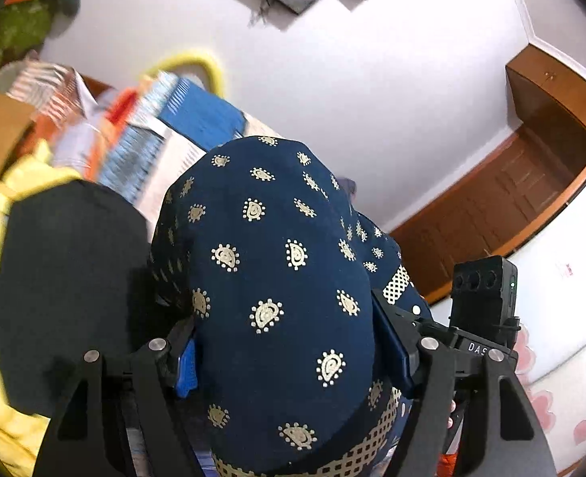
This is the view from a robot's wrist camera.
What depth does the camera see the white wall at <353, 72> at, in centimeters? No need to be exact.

The depth is 111 cm.

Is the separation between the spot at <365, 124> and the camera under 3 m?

Yes.

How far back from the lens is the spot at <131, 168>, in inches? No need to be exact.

13 in, roughly.

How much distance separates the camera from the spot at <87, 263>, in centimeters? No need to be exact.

Approximately 17 cm.

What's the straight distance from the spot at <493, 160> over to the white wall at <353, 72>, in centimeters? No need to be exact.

Roughly 154 cm in a straight line.

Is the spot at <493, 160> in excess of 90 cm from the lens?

Yes.

